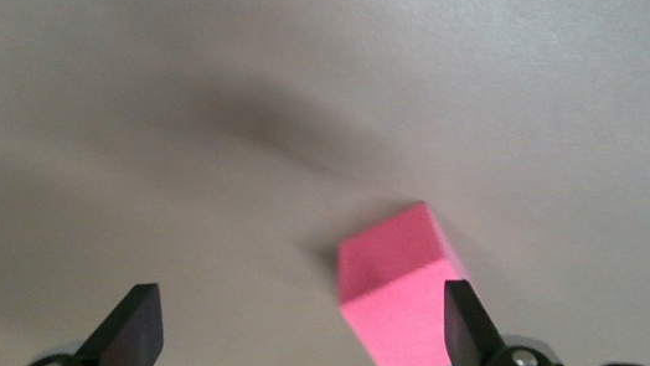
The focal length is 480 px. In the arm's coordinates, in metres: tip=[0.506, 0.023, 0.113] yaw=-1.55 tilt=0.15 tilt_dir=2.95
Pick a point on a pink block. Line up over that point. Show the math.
Pink block: pixel (395, 266)
Spot straight below the gripper: (320, 164)
Gap right in the picture ≈ 0.038 m
Gap up in the picture ≈ -0.034 m
Picture right, in the arm's axes = (cos(yaw), sin(yaw)) = (cos(-1.55), sin(-1.55)) = (0.021, -1.000)
Picture up, in the arm's axes = (-sin(yaw), cos(yaw)) = (1.000, 0.021)
Move = gap right · picture right + gap up · picture up = 0.038 · (0.021, -1.000) + (-0.034) · (1.000, 0.021) = (-0.033, -0.039) m
Goal = tip + move = (0.506, 0.023) + (-0.033, -0.039) = (0.473, -0.016) m
Distance to move = √((-0.033)² + (-0.039)²) = 0.051 m
Lined up already (within 0.02 m)? 0.051 ≥ 0.02, so no
